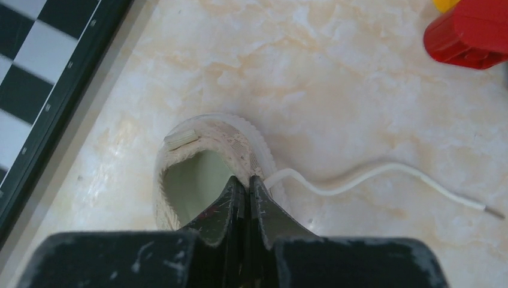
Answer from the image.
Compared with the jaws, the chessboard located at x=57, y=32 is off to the left.
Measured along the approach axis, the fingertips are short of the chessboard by 106 mm.
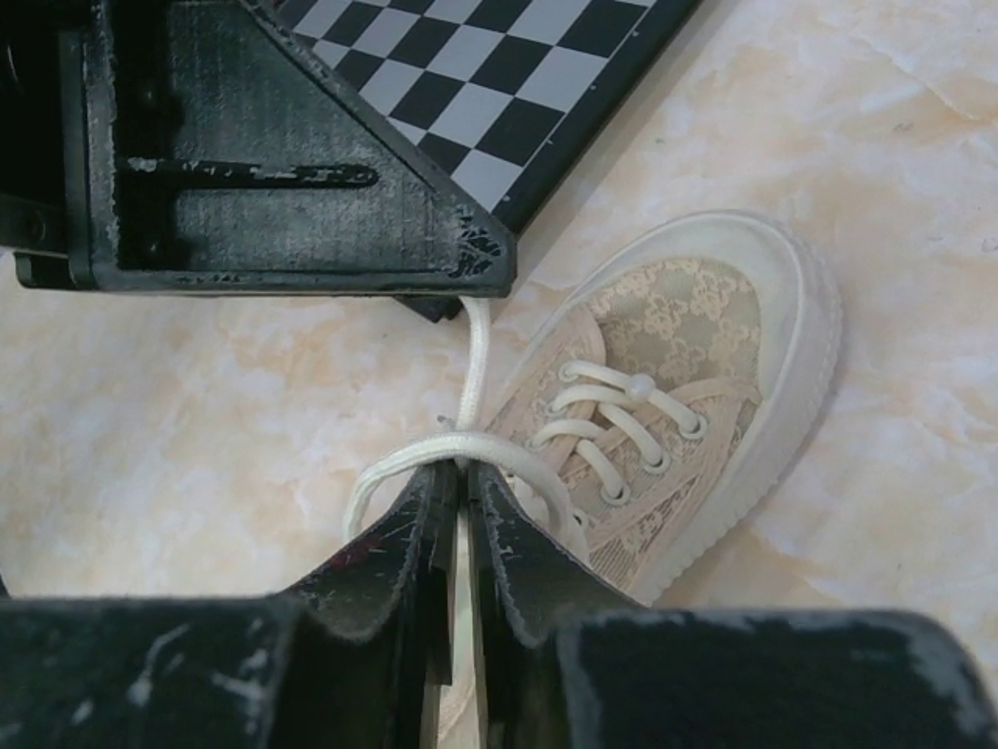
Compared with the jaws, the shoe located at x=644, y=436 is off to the right.
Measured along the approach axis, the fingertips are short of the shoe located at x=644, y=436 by 40 mm.
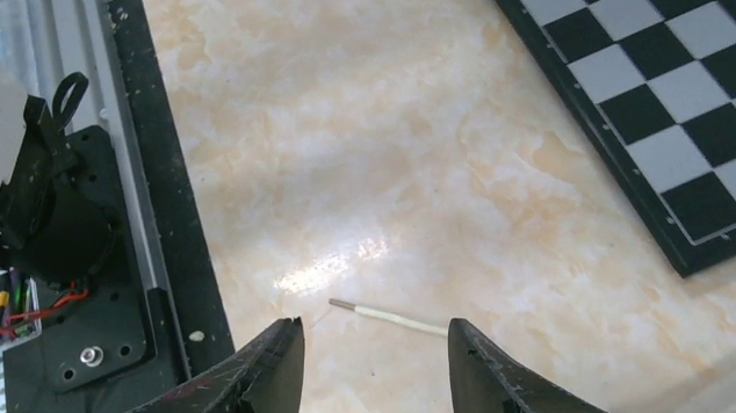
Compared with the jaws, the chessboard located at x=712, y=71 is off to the right.
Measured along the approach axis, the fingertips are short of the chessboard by 213 mm.
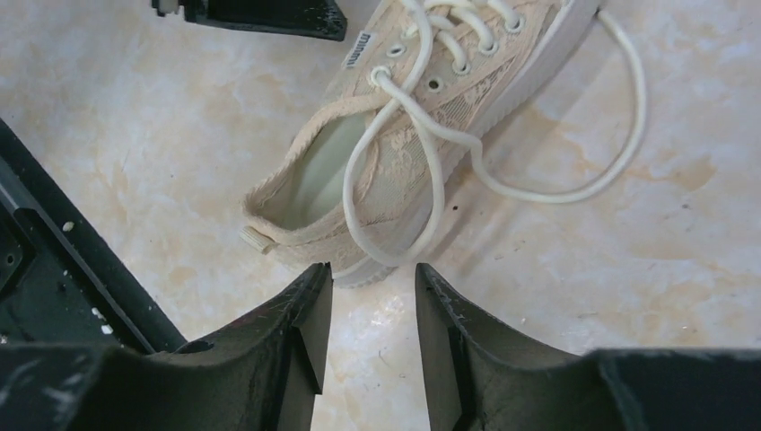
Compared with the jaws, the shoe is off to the right.
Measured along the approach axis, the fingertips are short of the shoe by 92 mm.
